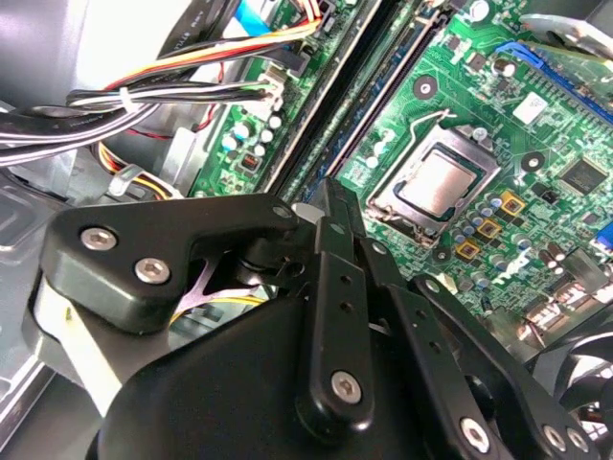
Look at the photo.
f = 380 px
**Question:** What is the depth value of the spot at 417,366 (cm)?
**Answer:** 8.0 centimetres

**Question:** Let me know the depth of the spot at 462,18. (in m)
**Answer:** 0.171 metres

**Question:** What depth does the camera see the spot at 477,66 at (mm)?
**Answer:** 181 millimetres

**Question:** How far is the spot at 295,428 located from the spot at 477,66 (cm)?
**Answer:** 18.3 centimetres

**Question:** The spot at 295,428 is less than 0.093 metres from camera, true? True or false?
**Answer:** true

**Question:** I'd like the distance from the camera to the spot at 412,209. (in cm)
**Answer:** 22.0 centimetres

